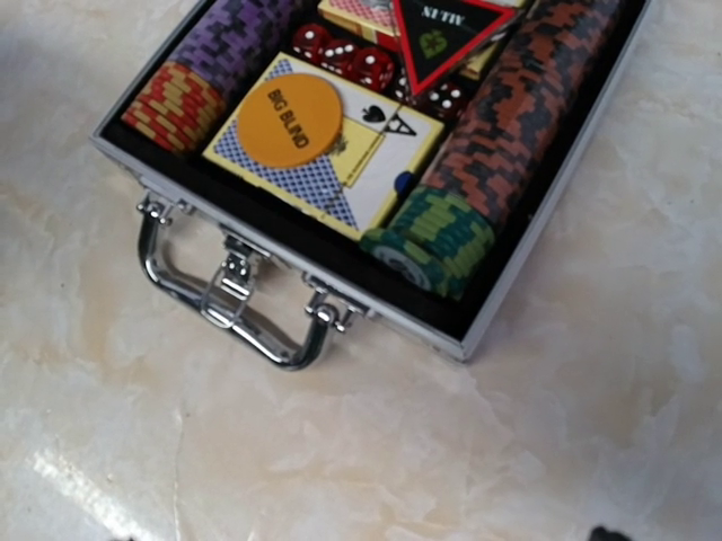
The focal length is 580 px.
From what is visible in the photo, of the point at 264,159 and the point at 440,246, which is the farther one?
the point at 264,159

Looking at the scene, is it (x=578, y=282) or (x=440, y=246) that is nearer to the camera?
(x=440, y=246)

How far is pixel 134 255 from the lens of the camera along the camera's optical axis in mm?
276

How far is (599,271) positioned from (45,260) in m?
0.274

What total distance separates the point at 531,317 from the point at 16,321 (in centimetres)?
25.6

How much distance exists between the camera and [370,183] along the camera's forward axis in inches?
9.43

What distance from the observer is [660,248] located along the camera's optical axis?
23.9cm

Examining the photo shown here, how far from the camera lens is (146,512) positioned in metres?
0.237

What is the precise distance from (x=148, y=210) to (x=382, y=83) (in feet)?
0.409

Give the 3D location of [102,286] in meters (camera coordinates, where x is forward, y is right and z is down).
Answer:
(0.273, -0.127, 0.008)

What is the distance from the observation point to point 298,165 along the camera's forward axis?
0.806 ft

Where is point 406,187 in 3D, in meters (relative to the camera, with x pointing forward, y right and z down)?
(0.239, 0.021, -0.035)

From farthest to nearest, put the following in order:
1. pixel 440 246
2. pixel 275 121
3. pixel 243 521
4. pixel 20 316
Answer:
pixel 20 316 → pixel 275 121 → pixel 243 521 → pixel 440 246

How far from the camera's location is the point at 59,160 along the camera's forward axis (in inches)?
11.87

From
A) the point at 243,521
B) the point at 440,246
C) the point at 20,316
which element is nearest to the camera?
the point at 440,246

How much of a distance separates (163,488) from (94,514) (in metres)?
0.038

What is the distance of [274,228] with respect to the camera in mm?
232

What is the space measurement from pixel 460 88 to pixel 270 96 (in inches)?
3.42

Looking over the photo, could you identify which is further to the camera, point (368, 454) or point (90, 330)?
point (90, 330)

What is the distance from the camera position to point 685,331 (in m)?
0.226

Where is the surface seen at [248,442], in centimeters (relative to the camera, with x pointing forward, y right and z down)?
(24.0, -4.6, 7.4)

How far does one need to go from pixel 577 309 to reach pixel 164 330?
18.6cm

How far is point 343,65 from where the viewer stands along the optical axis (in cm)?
26.7
